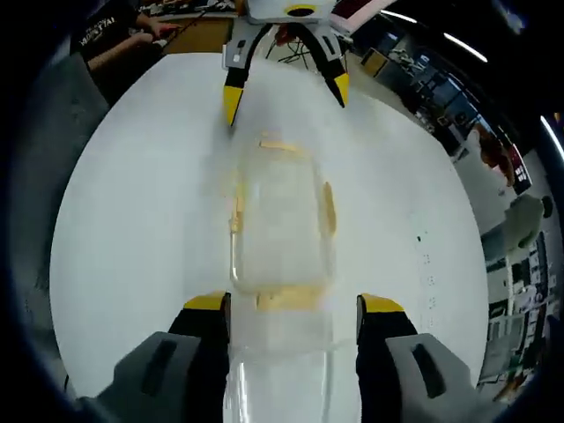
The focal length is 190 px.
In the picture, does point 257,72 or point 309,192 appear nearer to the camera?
point 309,192

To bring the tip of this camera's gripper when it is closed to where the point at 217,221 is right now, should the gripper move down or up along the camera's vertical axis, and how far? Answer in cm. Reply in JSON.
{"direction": "up", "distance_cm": 4.8}

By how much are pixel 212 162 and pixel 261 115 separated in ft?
0.414

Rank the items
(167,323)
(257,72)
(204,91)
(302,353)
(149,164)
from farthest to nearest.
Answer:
(257,72), (204,91), (149,164), (302,353), (167,323)

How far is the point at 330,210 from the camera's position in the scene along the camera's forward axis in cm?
23.4

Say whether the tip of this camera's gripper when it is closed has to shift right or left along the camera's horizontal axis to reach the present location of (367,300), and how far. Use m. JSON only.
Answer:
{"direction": "right", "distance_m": 0.034}

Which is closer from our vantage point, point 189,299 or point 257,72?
point 189,299

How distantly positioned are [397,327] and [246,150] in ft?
0.787

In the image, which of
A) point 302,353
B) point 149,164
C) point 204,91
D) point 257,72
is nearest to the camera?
point 302,353

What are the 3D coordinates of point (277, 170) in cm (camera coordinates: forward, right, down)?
(23.2, -1.5, -5.6)

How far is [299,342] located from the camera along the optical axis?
0.515 ft

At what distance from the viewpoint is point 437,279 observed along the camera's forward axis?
0.856 feet

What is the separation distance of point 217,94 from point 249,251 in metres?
0.276

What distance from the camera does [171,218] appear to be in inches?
6.52

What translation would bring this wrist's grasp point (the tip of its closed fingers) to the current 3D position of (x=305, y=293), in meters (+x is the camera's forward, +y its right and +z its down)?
(0.053, 0.006, 0.027)

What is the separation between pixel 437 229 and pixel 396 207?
0.158 m

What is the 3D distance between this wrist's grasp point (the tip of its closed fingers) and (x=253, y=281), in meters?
0.063

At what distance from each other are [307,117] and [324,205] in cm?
18.1

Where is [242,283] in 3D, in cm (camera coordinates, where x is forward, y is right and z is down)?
(16.6, -4.4, 6.6)

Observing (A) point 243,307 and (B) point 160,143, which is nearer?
(A) point 243,307

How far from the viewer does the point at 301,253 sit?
0.198 meters

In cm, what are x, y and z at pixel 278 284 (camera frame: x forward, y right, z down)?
(17.6, -1.1, 7.0)

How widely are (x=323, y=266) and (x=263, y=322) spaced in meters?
0.090

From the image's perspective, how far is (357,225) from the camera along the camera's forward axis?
24.0 centimetres

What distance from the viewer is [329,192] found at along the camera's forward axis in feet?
0.805

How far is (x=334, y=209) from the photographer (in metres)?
0.237

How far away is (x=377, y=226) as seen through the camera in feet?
0.827
